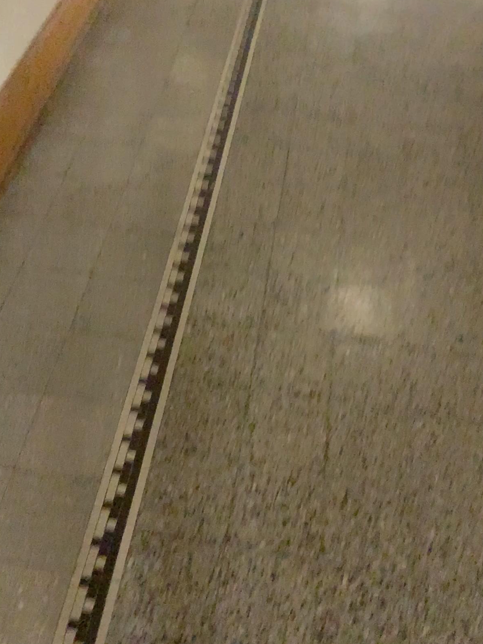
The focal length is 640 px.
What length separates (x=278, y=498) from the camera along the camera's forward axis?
4.72 ft

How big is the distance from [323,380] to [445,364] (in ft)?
1.07

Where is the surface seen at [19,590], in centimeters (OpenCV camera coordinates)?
(-45, 54, 130)

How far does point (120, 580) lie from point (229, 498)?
0.29m

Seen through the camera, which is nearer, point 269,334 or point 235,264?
point 269,334

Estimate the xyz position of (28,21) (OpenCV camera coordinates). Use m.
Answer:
(-0.70, -0.99, 2.11)

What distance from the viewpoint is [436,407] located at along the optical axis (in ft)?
5.25

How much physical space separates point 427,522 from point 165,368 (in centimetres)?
72

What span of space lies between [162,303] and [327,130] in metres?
0.97

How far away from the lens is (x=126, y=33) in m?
2.66

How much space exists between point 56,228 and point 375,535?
4.14 ft

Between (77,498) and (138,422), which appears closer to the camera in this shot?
(77,498)

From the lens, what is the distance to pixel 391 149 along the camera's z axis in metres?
2.25

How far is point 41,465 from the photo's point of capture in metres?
1.47

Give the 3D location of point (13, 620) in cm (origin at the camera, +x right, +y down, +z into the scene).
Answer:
(-45, 59, 127)

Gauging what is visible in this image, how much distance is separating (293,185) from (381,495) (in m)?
1.08

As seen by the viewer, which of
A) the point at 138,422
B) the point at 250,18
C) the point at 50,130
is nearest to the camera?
the point at 138,422

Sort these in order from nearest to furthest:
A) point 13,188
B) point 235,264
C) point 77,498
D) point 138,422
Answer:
point 77,498 → point 138,422 → point 235,264 → point 13,188

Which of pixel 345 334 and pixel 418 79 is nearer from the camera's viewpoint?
pixel 345 334

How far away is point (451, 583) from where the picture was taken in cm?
134

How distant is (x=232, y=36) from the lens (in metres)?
2.69

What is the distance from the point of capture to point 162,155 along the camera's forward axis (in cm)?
218

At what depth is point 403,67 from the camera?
8.46 feet
